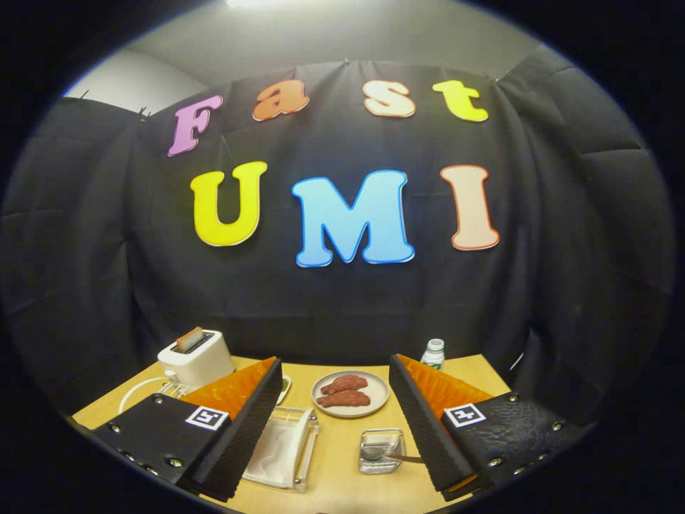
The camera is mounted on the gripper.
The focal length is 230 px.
From the viewpoint of this photo, the plate located at (349,392) is 0.51 m away.
The plate located at (349,392) and the point at (536,287) are 0.76 m apart.
Measured in 3D, the distance from the point at (368,334) to the point at (330,325) is 0.12 m.
